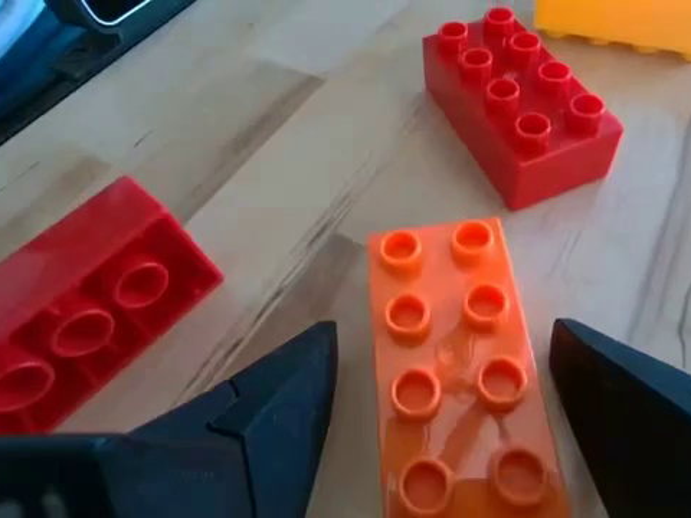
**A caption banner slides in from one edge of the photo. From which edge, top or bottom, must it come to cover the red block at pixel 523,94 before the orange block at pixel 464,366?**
Top.

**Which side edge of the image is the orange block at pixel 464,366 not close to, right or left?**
Left.

